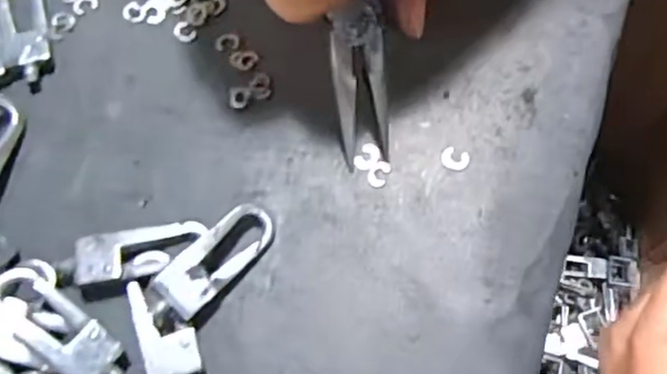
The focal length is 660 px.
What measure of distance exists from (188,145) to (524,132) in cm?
10.8

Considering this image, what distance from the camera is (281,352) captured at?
192 mm

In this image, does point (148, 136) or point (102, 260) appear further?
point (148, 136)

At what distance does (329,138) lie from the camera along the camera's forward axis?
21.3 centimetres

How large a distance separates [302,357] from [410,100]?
8.8 centimetres

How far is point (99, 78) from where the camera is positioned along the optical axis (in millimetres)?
224

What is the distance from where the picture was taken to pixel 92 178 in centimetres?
21.1

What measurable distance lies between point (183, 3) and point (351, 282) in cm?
11.2

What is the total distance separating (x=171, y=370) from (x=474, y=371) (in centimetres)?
8.5

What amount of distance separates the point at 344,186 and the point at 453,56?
0.059 m

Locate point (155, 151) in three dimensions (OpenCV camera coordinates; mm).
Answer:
(-56, -11, 213)

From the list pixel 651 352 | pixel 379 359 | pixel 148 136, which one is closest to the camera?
pixel 651 352

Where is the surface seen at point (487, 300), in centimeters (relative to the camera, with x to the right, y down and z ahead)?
(4.6, 3.4, 19.4)

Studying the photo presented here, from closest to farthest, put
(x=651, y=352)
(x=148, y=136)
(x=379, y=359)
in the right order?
(x=651, y=352), (x=379, y=359), (x=148, y=136)

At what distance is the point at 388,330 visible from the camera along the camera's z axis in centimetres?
19.3

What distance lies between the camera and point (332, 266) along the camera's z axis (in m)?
0.199

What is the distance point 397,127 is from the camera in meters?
0.214

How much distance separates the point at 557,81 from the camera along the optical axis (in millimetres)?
219

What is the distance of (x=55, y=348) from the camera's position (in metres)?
0.181

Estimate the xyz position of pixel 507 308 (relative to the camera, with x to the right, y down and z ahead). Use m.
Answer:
(0.052, 0.036, 0.193)

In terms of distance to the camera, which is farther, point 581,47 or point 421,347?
point 581,47

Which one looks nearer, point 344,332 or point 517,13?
point 344,332

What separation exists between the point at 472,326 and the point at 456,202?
3.9 centimetres
